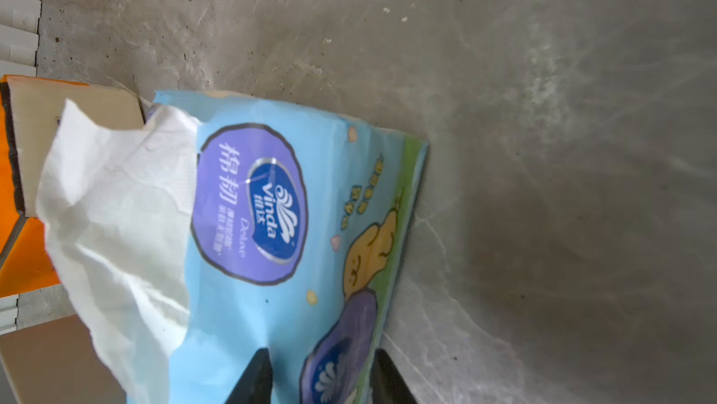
Gripper pointing at the blue tissue pack with under 19 millimetres of offset from its axis? (yes/no)
No.
Gripper pointing at the tissue paper at (114, 203) with under 40 millimetres of offset from its axis? (yes/no)
No.
if the hand moves 20 millimetres straight ahead, does it still fall short of the tissue paper at (114, 203)
(yes/no)
Yes.
What is the depth gap between the gripper fingertips and the blue tissue pack, along the approach direction only? [millimeters] No need to be exact.
12 millimetres.
